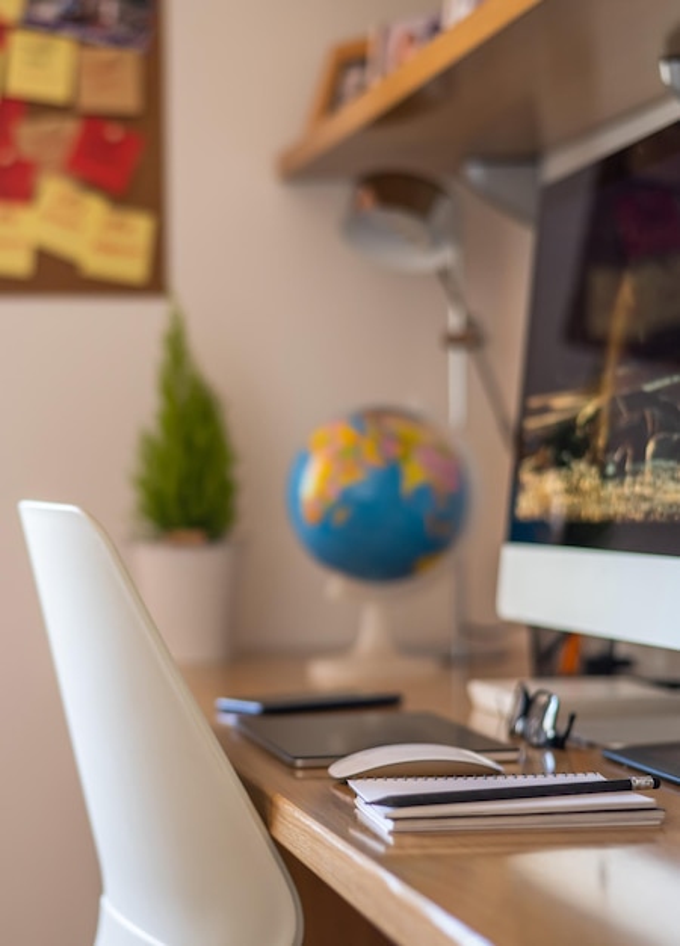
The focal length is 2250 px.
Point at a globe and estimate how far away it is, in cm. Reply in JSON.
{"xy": [378, 494], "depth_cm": 216.8}
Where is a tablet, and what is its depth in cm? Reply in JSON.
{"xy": [358, 735], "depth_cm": 172.8}
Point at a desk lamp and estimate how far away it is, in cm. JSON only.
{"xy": [425, 250], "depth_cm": 233.7}
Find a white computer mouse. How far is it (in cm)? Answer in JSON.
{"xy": [413, 762], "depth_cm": 149.9}
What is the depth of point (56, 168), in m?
2.405
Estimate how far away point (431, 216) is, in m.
2.291
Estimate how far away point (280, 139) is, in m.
2.489
